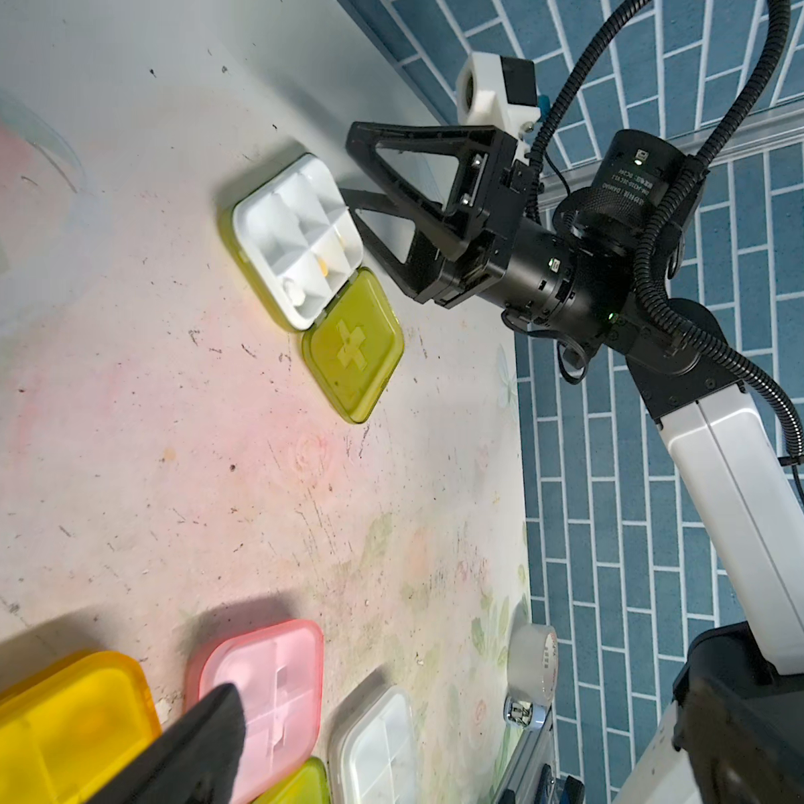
Measured against the claw, the white tray near (x=293, y=224) lies left.
The gripper, to aim squarely at the white tray near (x=293, y=224), must move in the image up.
